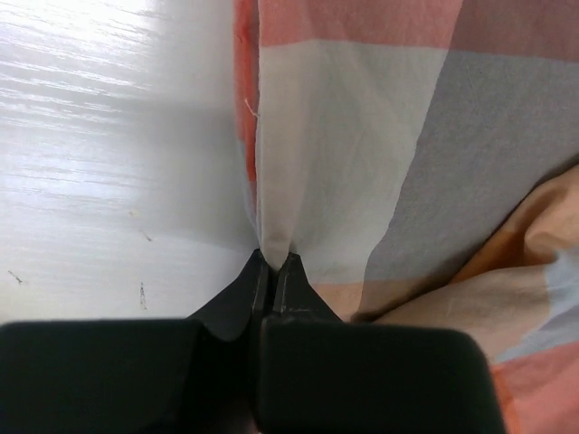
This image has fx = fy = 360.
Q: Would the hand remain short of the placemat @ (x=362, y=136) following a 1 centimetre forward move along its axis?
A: yes
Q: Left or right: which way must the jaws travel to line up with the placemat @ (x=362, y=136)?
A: right
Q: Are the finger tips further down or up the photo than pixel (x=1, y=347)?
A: up
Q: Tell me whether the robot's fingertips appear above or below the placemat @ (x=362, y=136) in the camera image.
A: below
